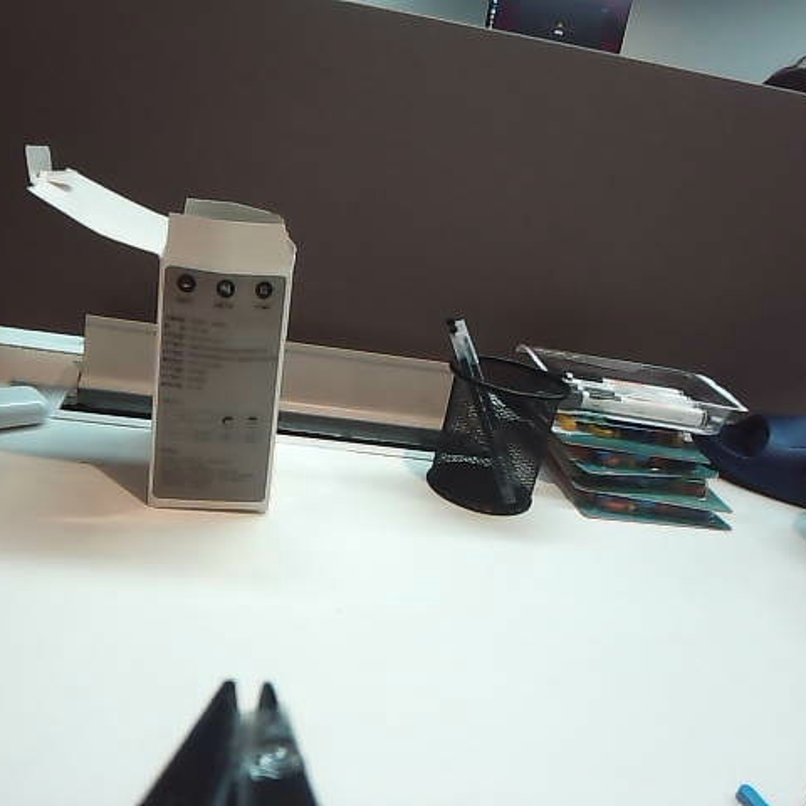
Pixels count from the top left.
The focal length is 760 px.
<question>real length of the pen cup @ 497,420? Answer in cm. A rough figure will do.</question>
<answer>12 cm</answer>
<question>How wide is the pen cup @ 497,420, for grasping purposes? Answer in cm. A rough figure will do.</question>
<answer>8 cm</answer>
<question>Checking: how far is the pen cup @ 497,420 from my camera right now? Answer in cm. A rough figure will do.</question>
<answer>55 cm</answer>
